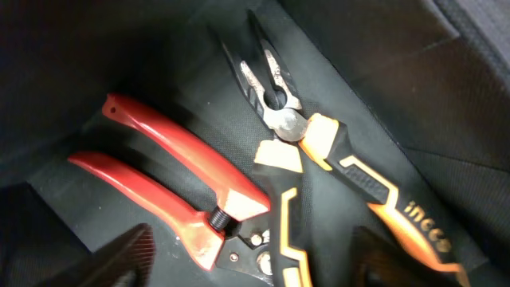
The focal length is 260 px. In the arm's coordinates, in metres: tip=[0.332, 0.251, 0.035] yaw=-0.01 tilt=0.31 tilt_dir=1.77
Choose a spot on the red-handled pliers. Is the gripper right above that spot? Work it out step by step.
Red-handled pliers: pixel (237, 253)
Where the gripper would land: (256, 209)
Error right in the picture: about -0.010 m
Error up in the picture: about -0.024 m
Picture right, in the arm's axes = (cos(yaw), sin(yaw)) = (cos(-0.01), sin(-0.01)) = (1.000, -0.010)
Picture up, in the arm's axes = (-sin(yaw), cos(yaw)) = (0.010, 1.000)
Move = error right * picture right + error up * picture up = -0.010 * (1.000, -0.010) + (-0.024) * (0.010, 1.000) = (-0.010, -0.024) m
Target = tip + move = (0.332, 0.251) + (-0.010, -0.024) = (0.322, 0.227) m
Distance to move = sqrt((-0.010)^2 + (-0.024)^2) = 0.026 m
Lined up (within 0.02 m)? 0.026 >= 0.02, so no
